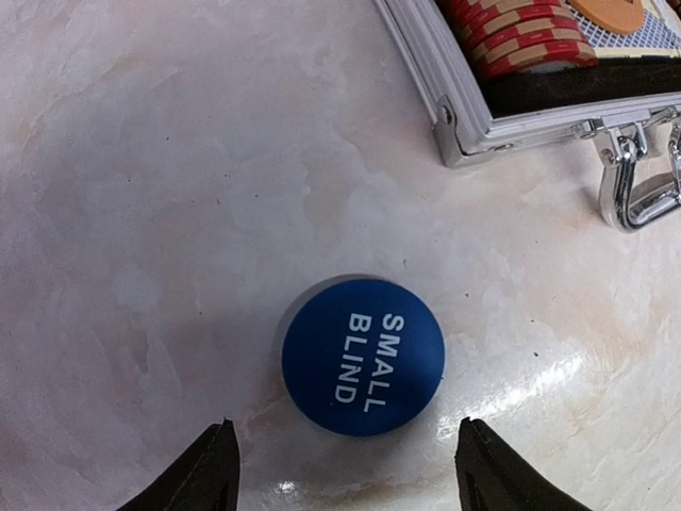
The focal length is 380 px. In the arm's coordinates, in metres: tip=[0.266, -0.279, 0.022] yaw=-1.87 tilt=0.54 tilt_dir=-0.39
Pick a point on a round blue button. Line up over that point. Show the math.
Round blue button: pixel (363, 357)
Spot straight below the gripper: (344, 426)
Offset right in the image ~ 0.006 m
Offset up in the image ~ 0.022 m
Image right, in the arm's axes = (cos(yaw), sin(yaw)) = (cos(-1.87), sin(-1.87)) = (-0.295, -0.956)
Image up, in the arm's axes = (-sin(yaw), cos(yaw)) = (0.956, -0.295)
Move = offset right * image right + offset up * image up = 0.006 * (-0.295, -0.956) + 0.022 * (0.956, -0.295) = (0.019, -0.012) m
New position = tip + move = (0.266, -0.279) + (0.019, -0.012) = (0.285, -0.291) m
Length of the move = sqrt(0.019**2 + (-0.012)**2) = 0.022 m
Lined up before moving (within 0.02 m)? 0.022 >= 0.02, so no
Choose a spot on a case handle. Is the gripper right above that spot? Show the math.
Case handle: pixel (623, 213)
Spot straight below the gripper: (344, 426)
Offset right in the image ~ 0.095 m
Offset up in the image ~ 0.063 m
Image right, in the arm's axes = (cos(yaw), sin(yaw)) = (cos(-1.87), sin(-1.87)) = (-0.295, -0.956)
Image up, in the arm's axes = (-sin(yaw), cos(yaw)) = (0.956, -0.295)
Move = offset right * image right + offset up * image up = 0.095 * (-0.295, -0.956) + 0.063 * (0.956, -0.295) = (0.032, -0.109) m
New position = tip + move = (0.266, -0.279) + (0.032, -0.109) = (0.298, -0.388) m
Length of the move = sqrt(0.032**2 + (-0.109)**2) = 0.114 m
Lined up (within 0.02 m)? 0.114 >= 0.02, so no
